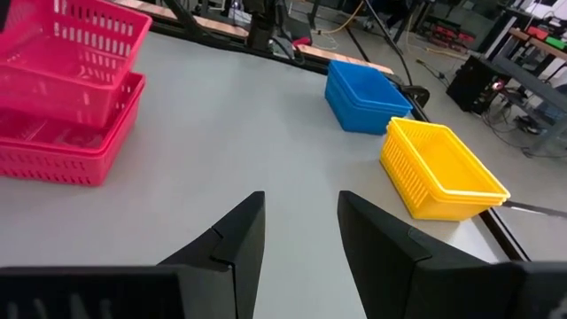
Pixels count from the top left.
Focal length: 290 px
Pushing the blue basket located at column 365, row 119 to the red basket located at column 56, row 151 moves it, in depth from the camera, closer
Relative to the blue basket located at column 365, row 119, the red basket located at column 56, row 151 is on the left in the image.
The yellow basket located at column 463, row 180, when compared with the red basket located at column 56, row 151 in the photo, sits on the right.
toward the yellow basket located at column 463, row 180, the camera-relative depth direction for the red basket located at column 56, row 151: farther
Looking at the image, the blue basket located at column 365, row 119 is positioned relative to the yellow basket located at column 463, row 180 in this vertical direction: up.
